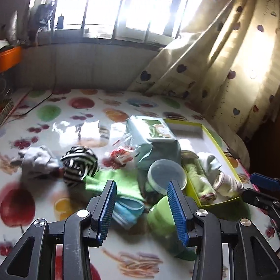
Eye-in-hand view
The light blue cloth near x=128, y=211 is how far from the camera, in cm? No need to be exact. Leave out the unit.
22
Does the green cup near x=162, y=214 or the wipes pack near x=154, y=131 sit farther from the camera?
wipes pack
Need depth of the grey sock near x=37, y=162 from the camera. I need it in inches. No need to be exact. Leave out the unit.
9
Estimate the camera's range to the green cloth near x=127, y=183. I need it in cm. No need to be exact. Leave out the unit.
29
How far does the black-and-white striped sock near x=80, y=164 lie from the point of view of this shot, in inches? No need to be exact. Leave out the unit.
10
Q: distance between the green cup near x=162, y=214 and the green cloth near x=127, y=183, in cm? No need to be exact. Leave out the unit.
11
